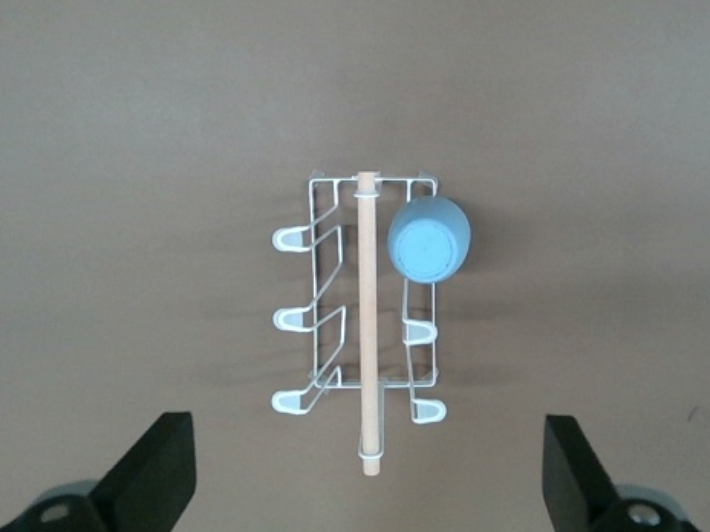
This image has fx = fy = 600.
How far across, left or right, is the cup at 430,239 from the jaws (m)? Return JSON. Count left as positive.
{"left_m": -0.030}
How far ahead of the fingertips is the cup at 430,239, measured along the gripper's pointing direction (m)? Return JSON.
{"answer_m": 0.316}
